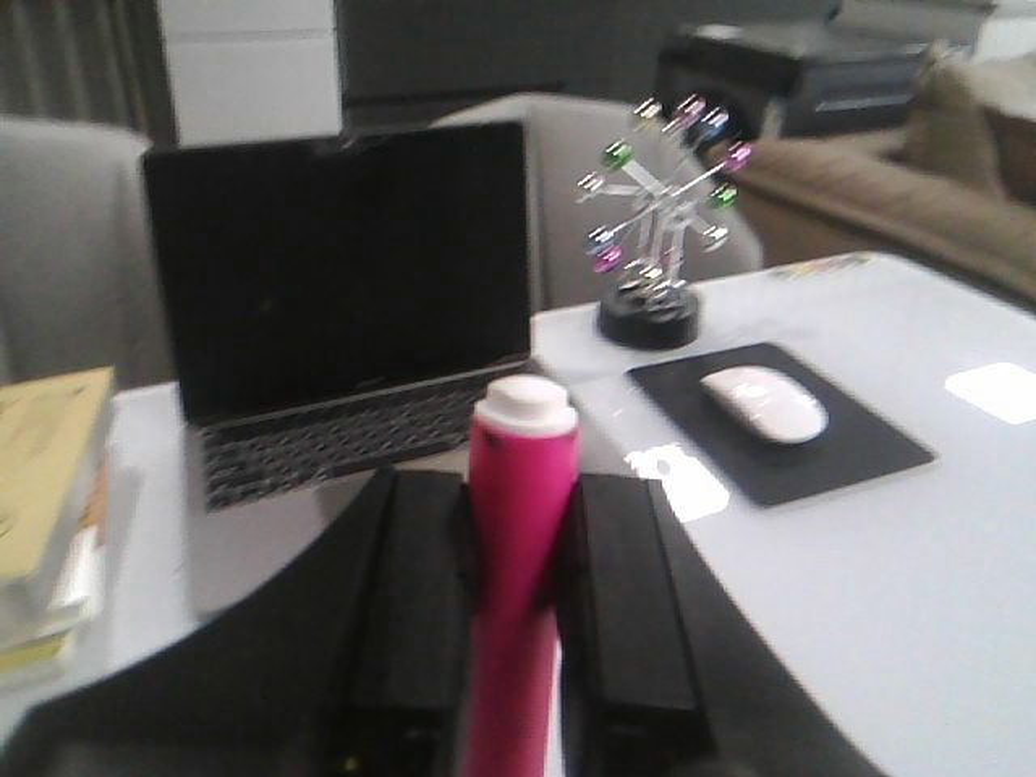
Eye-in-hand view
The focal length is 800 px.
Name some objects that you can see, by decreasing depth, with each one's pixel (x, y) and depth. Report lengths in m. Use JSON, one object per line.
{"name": "gray chair", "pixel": [567, 136], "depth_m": 0.987}
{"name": "gray chair", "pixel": [78, 284], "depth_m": 0.882}
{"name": "laptop", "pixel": [339, 309], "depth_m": 0.635}
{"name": "white computer mouse", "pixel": [772, 405], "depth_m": 0.630}
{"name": "black mouse pad", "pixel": [857, 445], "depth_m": 0.621}
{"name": "book", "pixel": [54, 431], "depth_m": 0.503}
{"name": "book", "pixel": [78, 594], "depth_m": 0.429}

